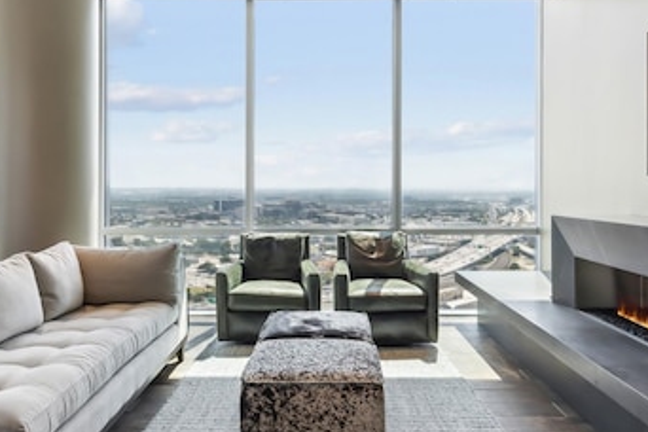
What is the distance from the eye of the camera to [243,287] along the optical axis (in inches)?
174

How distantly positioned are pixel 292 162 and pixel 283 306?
1.52 meters

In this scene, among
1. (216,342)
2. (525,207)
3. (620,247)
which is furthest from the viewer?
(525,207)

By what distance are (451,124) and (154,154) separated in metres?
2.85

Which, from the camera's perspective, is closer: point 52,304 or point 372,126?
point 52,304

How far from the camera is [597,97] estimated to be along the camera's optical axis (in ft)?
13.6

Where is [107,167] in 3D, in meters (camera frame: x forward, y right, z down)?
(5.21, -2.05, -0.47)

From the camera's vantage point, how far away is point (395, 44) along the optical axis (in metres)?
5.08

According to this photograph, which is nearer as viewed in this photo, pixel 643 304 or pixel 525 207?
pixel 643 304

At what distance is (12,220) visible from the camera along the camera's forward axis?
3.99 meters

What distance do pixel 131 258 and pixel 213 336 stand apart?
4.05ft

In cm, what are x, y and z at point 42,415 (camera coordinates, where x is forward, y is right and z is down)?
(199, -98, 69)

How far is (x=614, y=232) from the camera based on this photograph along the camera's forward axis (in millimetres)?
3065

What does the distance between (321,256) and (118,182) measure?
2.05 meters

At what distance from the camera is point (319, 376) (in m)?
2.44

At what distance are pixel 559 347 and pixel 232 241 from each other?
315 centimetres

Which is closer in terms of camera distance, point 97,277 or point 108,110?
point 97,277

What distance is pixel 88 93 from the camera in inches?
163

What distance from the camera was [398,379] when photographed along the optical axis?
359 cm

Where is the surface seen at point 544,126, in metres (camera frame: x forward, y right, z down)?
(5.11, 2.11, -0.87)

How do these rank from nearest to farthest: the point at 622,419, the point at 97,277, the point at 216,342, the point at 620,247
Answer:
1. the point at 622,419
2. the point at 620,247
3. the point at 97,277
4. the point at 216,342

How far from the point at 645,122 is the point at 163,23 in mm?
4154

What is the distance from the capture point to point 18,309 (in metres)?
2.84
